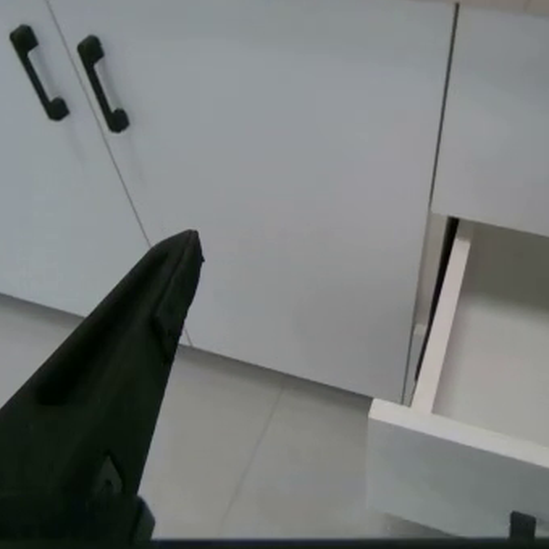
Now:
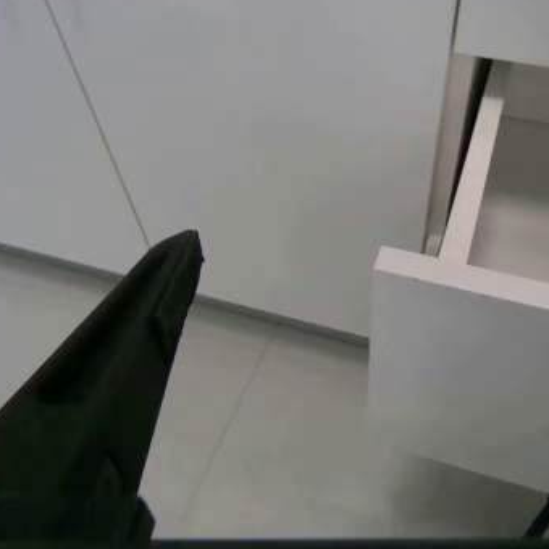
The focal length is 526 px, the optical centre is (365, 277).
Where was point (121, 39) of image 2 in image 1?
[166, 179]
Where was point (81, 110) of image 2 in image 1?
[128, 222]
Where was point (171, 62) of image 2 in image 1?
[206, 197]
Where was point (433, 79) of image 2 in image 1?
[416, 226]
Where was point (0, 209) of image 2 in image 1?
[49, 283]
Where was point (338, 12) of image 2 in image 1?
[341, 178]
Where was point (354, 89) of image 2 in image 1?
[354, 227]
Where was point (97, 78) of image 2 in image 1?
[143, 202]
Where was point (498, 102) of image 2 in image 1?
[467, 243]
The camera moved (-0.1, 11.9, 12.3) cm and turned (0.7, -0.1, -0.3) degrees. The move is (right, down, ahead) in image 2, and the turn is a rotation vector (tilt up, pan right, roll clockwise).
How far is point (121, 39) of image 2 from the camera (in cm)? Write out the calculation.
Match in image 1: (166, 179)
Lens distortion: small
With the camera's turn undone = (166, 179) rotated by (-0.7, 0.1, 0.3) degrees = (168, 185)
Parallax in y = 185 - 39 = 146 px
Pixels from centre = 185 - 277 = -92 px
Depth = (focal length * move down - pixels from centre * move ahead) / parallax = (526 * 11.9 - (-92) * 12.3) / 146 = (6259.4 - (-1131.6)) / 146 = 7391 / 146 = 50.6 cm
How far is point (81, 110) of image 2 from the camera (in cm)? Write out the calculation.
Match in image 1: (128, 222)
Lens distortion: small
With the camera's turn undone = (128, 222) rotated by (-0.7, 0.1, 0.3) degrees = (130, 227)
Parallax in y = 227 - 110 = 117 px
Pixels from centre = 227 - 277 = -50 px
Depth = (focal length * move down - pixels from centre * move ahead) / parallax = (526 * 11.9 - (-50) * 12.3) / 117 = (6259.4 - (-615)) / 117 = 6874.4 / 117 = 58.8 cm
